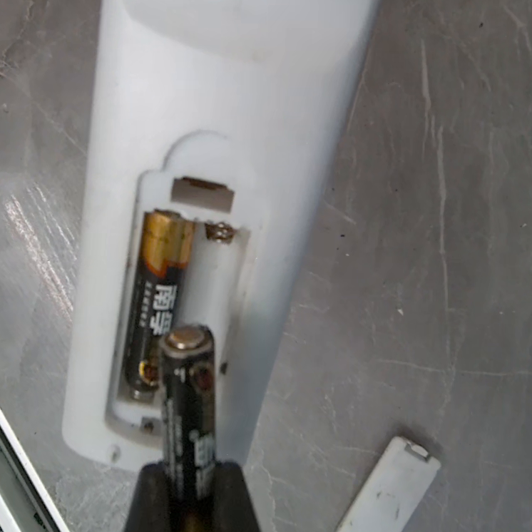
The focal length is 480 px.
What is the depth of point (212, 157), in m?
0.091
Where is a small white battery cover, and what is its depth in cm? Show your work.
Pixel: (389, 496)
Endpoints: (362, 487), (409, 516)
Size in the image = √((409 - 362)² + (516 - 487)²) = 55 px
True size ≈ 2.5 cm
Depth = focal length × true size / size in the image = 480 × 2.5 / 55 = 21.8 cm
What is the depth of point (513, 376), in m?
0.231
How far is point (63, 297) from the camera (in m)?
0.253
